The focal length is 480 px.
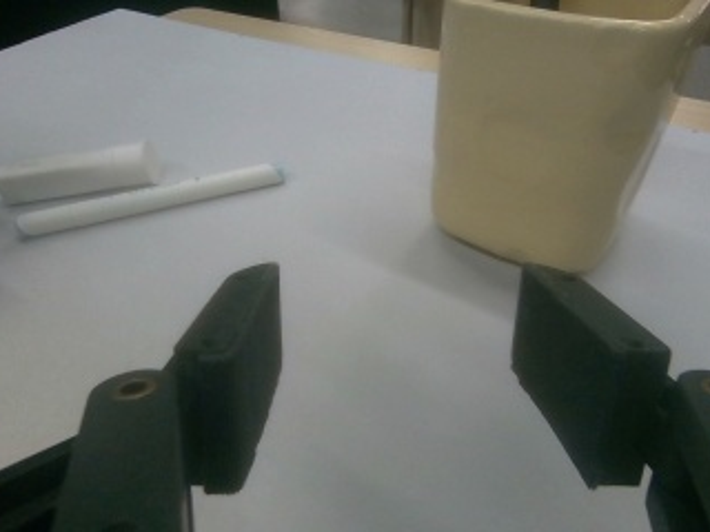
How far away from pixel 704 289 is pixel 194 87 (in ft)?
1.232

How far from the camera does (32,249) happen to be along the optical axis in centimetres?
25.6

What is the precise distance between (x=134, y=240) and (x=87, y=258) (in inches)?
0.95

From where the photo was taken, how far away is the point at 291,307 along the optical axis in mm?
219

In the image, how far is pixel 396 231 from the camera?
0.253 meters

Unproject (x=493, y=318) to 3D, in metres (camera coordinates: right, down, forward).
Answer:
(0.060, 0.023, 0.209)

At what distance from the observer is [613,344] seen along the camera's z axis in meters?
0.070

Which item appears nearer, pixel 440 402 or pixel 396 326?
pixel 440 402

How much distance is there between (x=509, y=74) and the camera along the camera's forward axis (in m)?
0.168

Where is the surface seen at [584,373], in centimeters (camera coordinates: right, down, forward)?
(3.6, 1.7, 7.6)

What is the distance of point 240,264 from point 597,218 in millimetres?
163

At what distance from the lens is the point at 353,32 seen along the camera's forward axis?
7.522 feet

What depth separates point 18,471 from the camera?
0.061m

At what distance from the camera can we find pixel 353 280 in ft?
0.752

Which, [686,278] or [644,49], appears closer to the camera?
[644,49]

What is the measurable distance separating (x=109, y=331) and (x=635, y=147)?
0.737 feet

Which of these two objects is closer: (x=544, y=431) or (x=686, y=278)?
(x=544, y=431)
